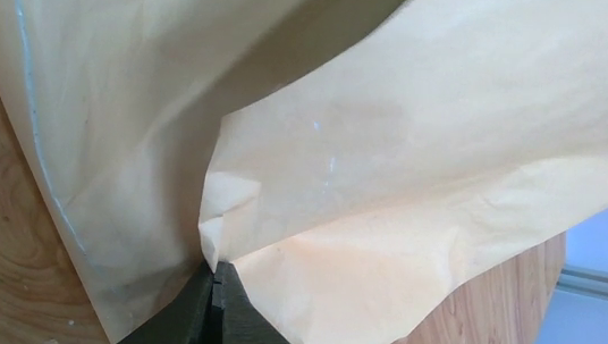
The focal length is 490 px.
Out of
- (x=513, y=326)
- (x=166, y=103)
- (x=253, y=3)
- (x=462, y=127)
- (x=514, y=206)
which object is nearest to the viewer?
(x=166, y=103)

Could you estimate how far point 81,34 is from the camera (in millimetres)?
116

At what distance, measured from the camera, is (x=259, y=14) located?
0.160 m

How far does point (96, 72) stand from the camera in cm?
12.0

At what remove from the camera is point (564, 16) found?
0.612 ft

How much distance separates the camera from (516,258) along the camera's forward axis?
53.0 centimetres

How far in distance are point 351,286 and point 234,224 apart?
6.8 centimetres

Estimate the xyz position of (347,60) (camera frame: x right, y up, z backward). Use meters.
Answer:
(0.012, 0.032, -0.148)

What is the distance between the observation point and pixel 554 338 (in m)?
0.730

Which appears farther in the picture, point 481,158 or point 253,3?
point 481,158

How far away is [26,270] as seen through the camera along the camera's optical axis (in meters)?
0.115

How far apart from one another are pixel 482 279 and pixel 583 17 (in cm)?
29.6

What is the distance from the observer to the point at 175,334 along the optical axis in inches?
3.29

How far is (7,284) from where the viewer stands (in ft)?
0.366

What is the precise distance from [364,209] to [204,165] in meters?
0.063

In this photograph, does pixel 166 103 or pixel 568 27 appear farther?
pixel 568 27

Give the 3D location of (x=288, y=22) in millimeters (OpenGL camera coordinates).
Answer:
(-6, 50, -169)

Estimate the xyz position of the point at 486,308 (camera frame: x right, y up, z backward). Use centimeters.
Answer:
(16.4, -12.5, -46.2)

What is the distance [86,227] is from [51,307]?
0.024 m

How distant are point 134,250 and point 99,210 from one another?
0.017 meters

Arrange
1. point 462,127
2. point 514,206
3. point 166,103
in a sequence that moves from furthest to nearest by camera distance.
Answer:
point 514,206, point 462,127, point 166,103

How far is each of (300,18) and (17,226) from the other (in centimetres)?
11.3

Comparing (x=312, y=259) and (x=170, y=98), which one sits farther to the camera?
(x=312, y=259)
